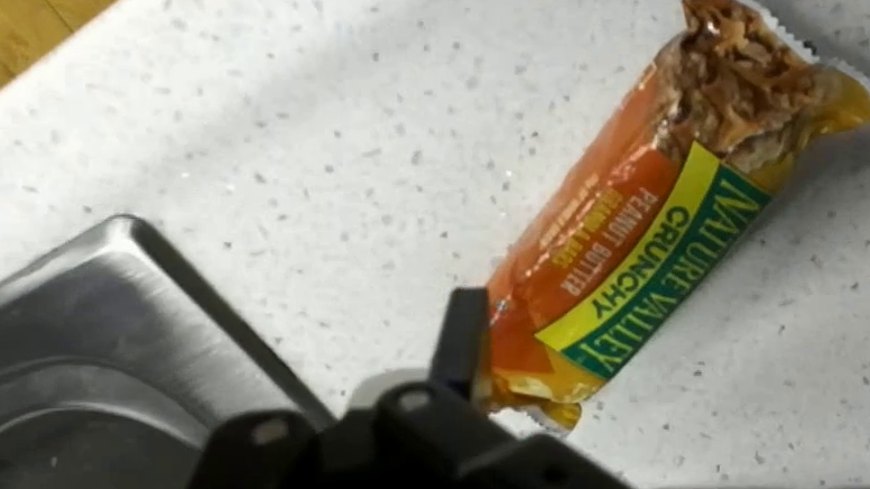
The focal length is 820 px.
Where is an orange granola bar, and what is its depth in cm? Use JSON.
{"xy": [639, 221], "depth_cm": 19.6}
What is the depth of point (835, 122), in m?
0.189
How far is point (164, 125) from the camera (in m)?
0.220
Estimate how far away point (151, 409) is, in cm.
26.2
